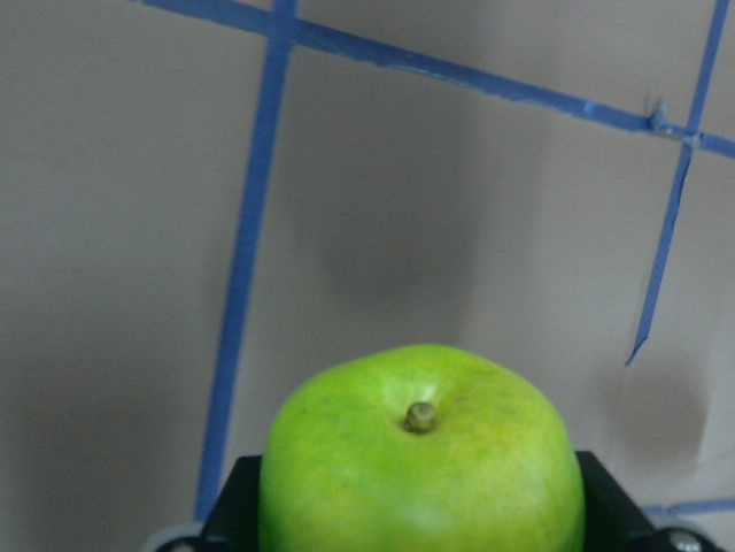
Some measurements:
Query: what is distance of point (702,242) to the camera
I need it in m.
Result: 0.318 meters
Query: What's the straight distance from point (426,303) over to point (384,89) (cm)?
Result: 10.2 centimeters
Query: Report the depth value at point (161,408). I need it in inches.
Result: 9.0 inches
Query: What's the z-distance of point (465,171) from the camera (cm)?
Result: 25.9 centimeters
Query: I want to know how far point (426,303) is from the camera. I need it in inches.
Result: 10.3 inches
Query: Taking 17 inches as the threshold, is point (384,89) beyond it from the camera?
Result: No
